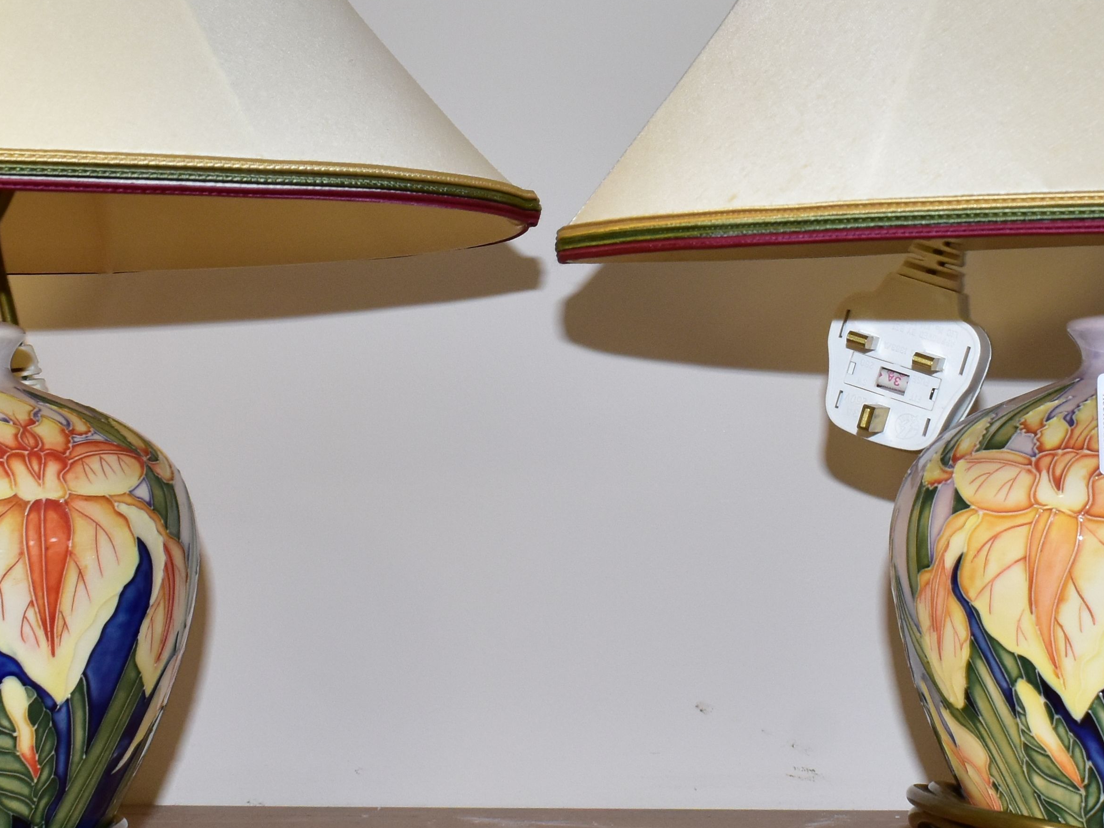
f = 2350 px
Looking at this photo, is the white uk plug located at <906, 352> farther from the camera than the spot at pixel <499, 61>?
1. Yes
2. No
2. No
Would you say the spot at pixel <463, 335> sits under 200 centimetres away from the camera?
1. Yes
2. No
1. Yes
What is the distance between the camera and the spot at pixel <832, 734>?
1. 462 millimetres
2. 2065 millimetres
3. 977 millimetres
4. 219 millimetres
3. 977 millimetres
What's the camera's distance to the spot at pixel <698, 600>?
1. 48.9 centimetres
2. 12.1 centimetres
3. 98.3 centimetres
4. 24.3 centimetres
3. 98.3 centimetres
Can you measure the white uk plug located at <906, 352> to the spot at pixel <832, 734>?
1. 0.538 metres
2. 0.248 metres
2. 0.248 metres
